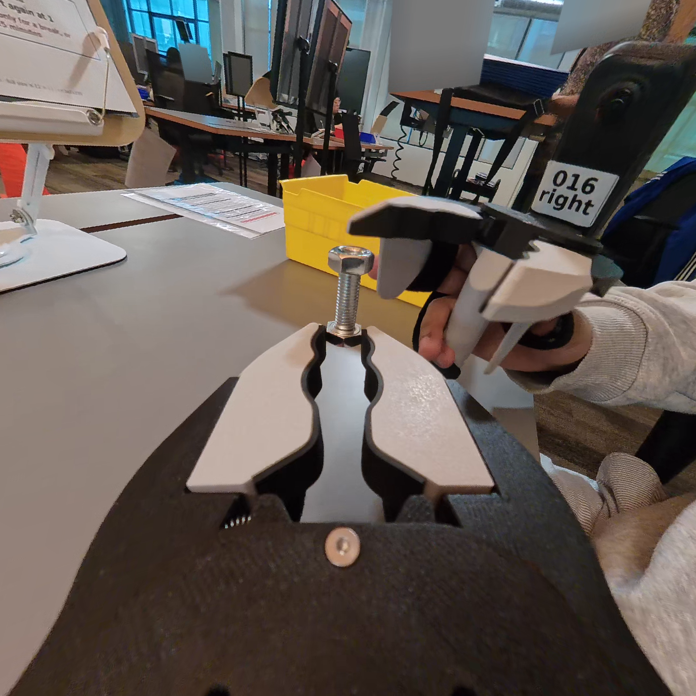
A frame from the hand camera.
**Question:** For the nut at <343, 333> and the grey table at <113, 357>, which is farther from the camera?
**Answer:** the grey table

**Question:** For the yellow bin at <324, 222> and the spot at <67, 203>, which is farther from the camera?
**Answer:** the spot at <67, 203>

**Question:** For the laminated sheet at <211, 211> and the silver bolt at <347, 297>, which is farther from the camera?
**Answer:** the laminated sheet

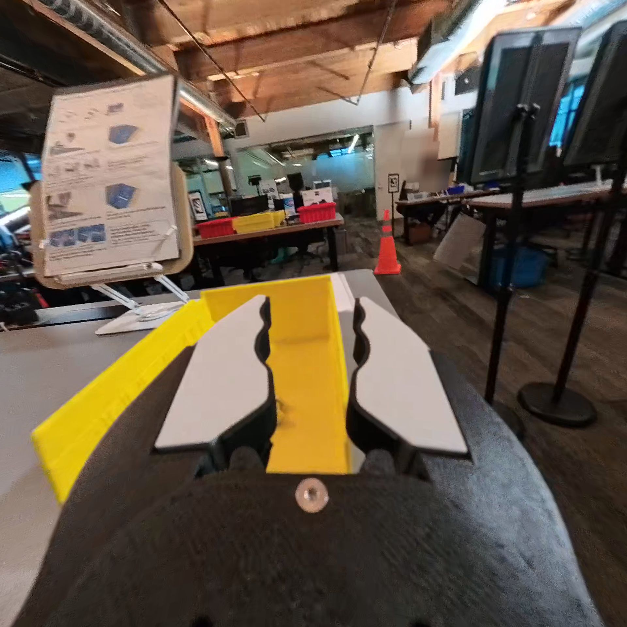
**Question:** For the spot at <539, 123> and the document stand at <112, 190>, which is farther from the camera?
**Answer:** the spot at <539, 123>

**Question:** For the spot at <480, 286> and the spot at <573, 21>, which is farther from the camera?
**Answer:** the spot at <573, 21>

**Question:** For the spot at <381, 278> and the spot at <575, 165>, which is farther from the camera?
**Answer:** the spot at <381, 278>

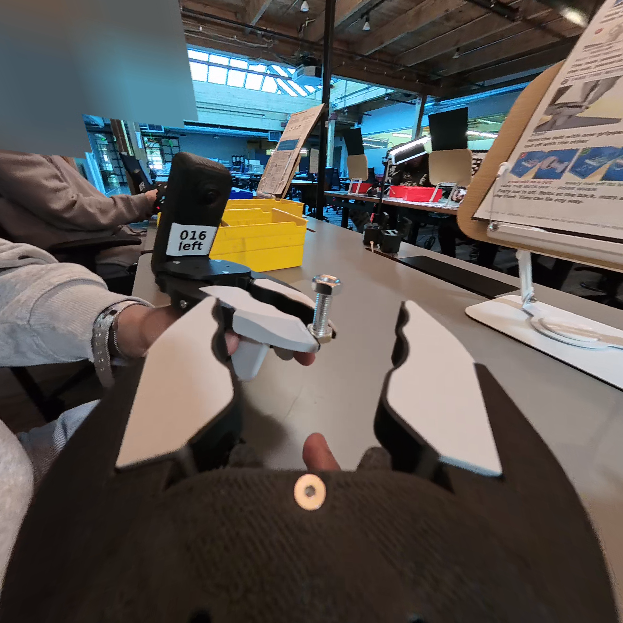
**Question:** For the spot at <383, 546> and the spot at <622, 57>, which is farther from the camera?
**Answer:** the spot at <622, 57>

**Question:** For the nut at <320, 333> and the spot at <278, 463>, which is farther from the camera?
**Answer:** the spot at <278, 463>

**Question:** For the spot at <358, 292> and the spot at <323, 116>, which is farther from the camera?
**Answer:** the spot at <323, 116>

